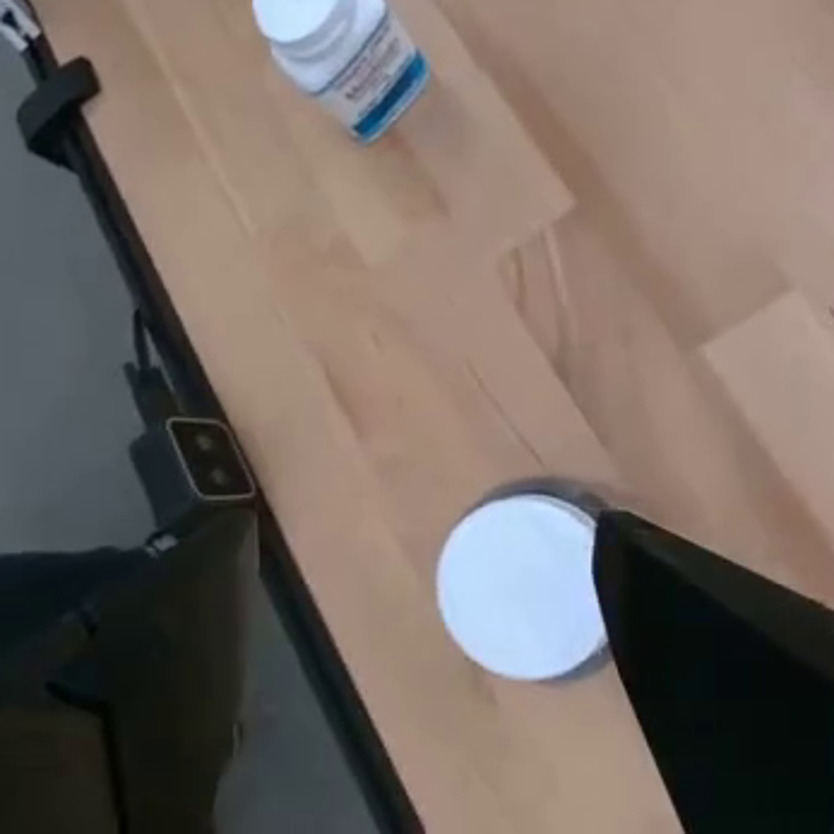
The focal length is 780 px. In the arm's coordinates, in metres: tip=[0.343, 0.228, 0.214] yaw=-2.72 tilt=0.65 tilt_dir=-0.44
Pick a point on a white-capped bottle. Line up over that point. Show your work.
White-capped bottle: pixel (520, 587)
Going straight down, the gripper lands at: (640, 514)
Error right in the image ≈ -0.018 m
Error up in the image ≈ -0.018 m
Image right, in the arm's axes = (cos(yaw), sin(yaw)) = (cos(-2.72), sin(-2.72)) = (-0.912, -0.409)
Image up, in the arm's axes = (-sin(yaw), cos(yaw)) = (0.409, -0.912)
Move = error right × image right + error up × image up = -0.018 × (-0.912, -0.409) + (-0.018) × (0.409, -0.912) = (0.009, 0.024) m
Goal = tip + move = (0.343, 0.228) + (0.009, 0.024) = (0.352, 0.252) m
Length of the move = √(0.009² + 0.024²) = 0.026 m
Lined up already (within 0.02 m)? 0.026 ≥ 0.02, so no
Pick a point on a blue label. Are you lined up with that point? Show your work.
Blue label: pixel (392, 94)
Going straight down, the gripper lands at: (640, 514)
Error right in the image ≈ -0.097 m
Error up in the image ≈ 0.189 m
Image right, in the arm's axes = (cos(yaw), sin(yaw)) = (cos(-2.72), sin(-2.72)) = (-0.912, -0.409)
Image up, in the arm's axes = (-sin(yaw), cos(yaw)) = (0.409, -0.912)
Move = error right × image right + error up × image up = -0.097 × (-0.912, -0.409) + 0.189 × (0.409, -0.912) = (0.166, -0.133) m
Goal = tip + move = (0.343, 0.228) + (0.166, -0.133) = (0.509, 0.095) m
Length of the move = √(0.166² + (-0.133)²) = 0.213 m
Lined up (within 0.02 m)? 0.213 ≥ 0.02, so no
